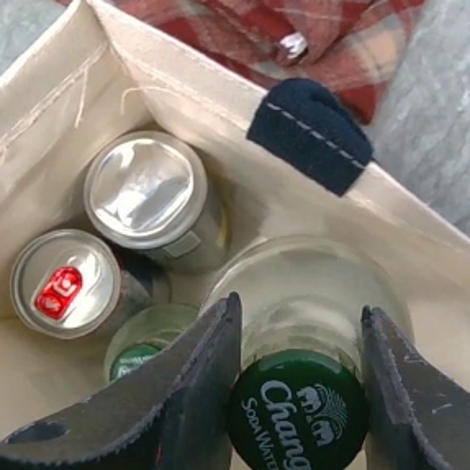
If the robot shifts sideways to the camera's right, does it go toward or away from the plain silver can at pixel <153, 200>?
Away from.

With the photo rotated by one half turn, is the plain silver can at pixel <153, 200> to the left or right of the green-capped Chang bottle at pixel <297, 410>?
Right.

Suppose one were moved onto the camera's line of sight to the other, both keeping their distances. Which of the green-capped Chang bottle at pixel <297, 410> or the navy handle at pixel <302, 123> would do the blocking?
The green-capped Chang bottle.

Ranking the objects by how close they appear to the image's bottom edge, closest first, does the green-capped Chang bottle at pixel <297, 410> rank above the navy handle at pixel <302, 123>?
Yes.

